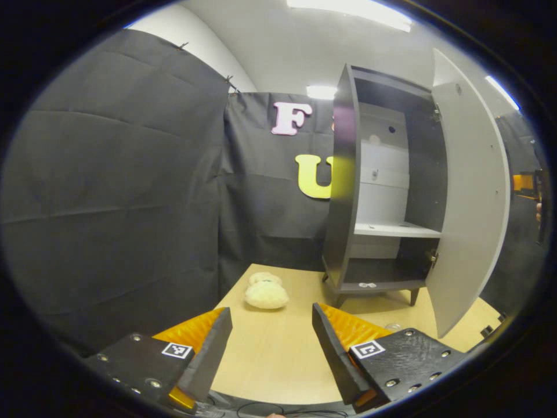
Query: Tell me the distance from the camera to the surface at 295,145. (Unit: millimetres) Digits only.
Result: 1189
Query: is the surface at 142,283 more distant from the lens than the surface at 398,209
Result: No.
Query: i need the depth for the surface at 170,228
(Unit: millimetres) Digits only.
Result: 751
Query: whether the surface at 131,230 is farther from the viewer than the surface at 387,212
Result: No.
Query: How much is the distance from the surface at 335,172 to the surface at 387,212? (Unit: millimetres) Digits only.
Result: 324
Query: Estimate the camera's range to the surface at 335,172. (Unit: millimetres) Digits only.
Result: 717
